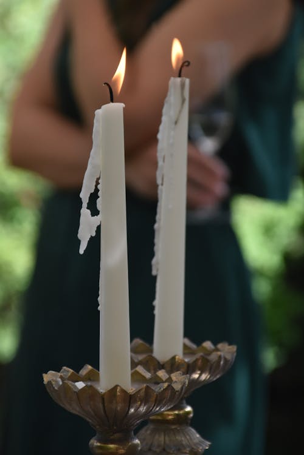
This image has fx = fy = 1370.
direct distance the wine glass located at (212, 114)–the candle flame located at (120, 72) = 0.65 m
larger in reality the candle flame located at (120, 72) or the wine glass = the wine glass
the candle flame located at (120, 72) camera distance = 1.00 m
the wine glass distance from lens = 1.64 m
